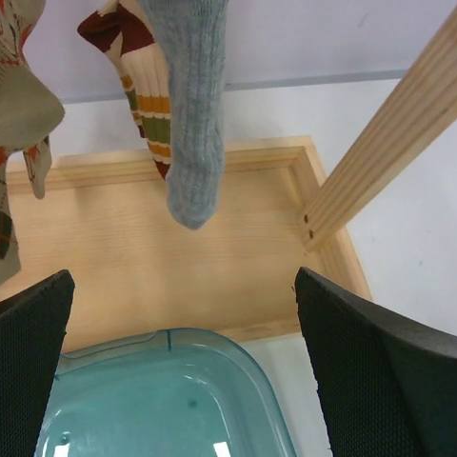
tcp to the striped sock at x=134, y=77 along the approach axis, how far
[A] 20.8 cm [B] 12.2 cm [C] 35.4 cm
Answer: [A]
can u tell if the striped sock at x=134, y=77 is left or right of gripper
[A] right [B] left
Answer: [B]
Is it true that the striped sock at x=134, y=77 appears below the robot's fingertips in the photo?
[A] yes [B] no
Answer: [B]
